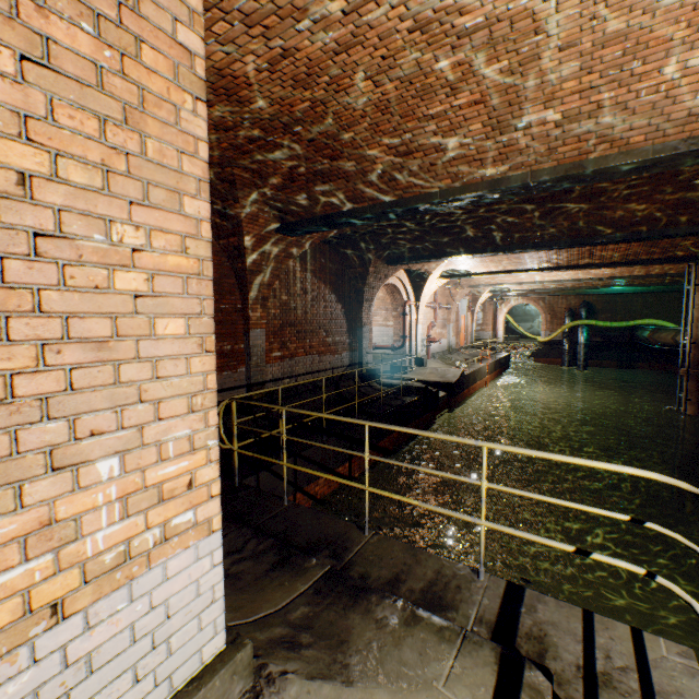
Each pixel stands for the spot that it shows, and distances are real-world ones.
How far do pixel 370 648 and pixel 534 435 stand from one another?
2398 cm

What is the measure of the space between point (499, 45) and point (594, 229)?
22.2 feet

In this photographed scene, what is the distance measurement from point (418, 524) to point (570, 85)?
11.6 metres

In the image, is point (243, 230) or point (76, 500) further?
point (243, 230)

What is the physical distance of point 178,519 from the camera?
63.6 inches

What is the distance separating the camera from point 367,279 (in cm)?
1152

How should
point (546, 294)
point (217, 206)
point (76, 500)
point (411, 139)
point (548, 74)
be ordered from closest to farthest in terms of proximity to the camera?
point (76, 500), point (548, 74), point (411, 139), point (217, 206), point (546, 294)

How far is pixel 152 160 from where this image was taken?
145 centimetres

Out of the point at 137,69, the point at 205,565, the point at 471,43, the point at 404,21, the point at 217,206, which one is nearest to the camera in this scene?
the point at 137,69

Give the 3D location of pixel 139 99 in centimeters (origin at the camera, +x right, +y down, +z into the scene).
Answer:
(-84, -100, 140)

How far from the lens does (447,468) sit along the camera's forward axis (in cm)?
1467

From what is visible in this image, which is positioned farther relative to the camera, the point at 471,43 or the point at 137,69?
the point at 471,43

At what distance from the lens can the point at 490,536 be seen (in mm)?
12148

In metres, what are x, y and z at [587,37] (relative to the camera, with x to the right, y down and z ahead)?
(1.97, -2.59, 2.90)

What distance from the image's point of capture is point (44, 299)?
3.86 ft

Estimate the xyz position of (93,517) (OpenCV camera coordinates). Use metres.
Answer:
(-0.97, 0.64, 1.33)

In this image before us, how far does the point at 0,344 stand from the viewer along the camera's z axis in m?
1.09

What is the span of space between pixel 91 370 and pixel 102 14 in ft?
4.30

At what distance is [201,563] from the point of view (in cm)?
173

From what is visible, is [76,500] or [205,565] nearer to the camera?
[76,500]

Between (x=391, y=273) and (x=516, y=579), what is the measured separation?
10.3m

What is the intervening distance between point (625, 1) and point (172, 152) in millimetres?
3454

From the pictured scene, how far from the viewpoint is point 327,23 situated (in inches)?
106
